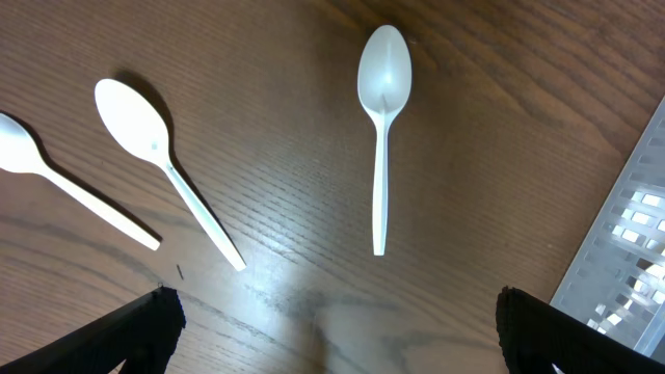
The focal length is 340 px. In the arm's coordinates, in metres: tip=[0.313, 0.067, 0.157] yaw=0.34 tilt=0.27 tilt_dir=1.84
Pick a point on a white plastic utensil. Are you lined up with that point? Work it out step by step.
White plastic utensil: pixel (384, 71)
Going straight down, the gripper lands at: (329, 190)
Error right in the picture: about 0.038 m
Error up in the picture: about 0.087 m
Picture right, in the arm's axes = (cos(yaw), sin(yaw)) = (cos(0.34), sin(0.34)) = (0.943, 0.333)
Picture up, in the arm's axes = (-sin(yaw), cos(yaw)) = (-0.333, 0.943)
Move = error right * picture right + error up * picture up = 0.038 * (0.943, 0.333) + 0.087 * (-0.333, 0.943) = (0.007, 0.095) m
Target = tip + move = (0.313, 0.067) + (0.007, 0.095) = (0.320, 0.162) m
Distance to move = sqrt(0.007^2 + 0.095^2) = 0.095 m
Lined up (within 0.02 m)? 0.095 >= 0.02, so no
